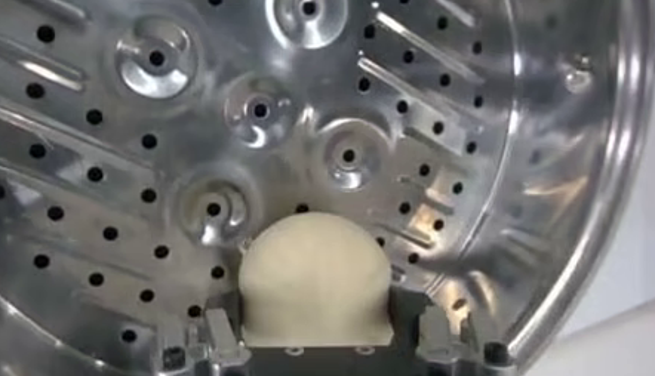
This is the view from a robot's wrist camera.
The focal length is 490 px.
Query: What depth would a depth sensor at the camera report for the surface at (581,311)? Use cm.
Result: 53.5 centimetres
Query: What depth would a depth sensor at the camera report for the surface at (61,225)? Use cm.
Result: 21.3 centimetres
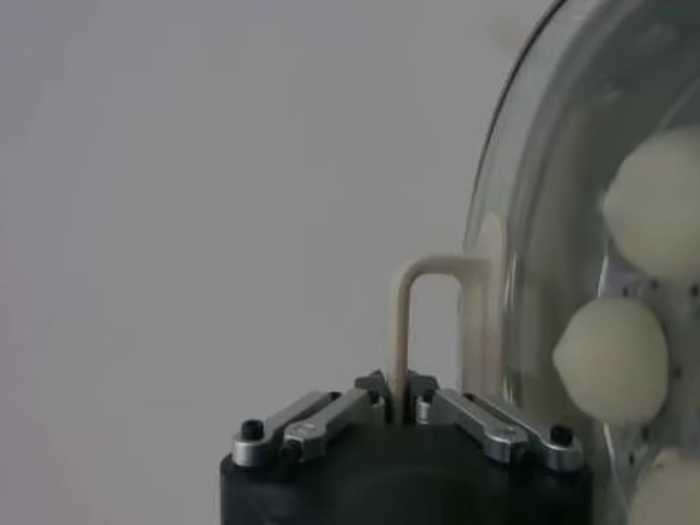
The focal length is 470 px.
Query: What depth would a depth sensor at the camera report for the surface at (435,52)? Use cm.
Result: 55.5 centimetres
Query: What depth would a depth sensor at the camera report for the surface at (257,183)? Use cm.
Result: 54.4 centimetres
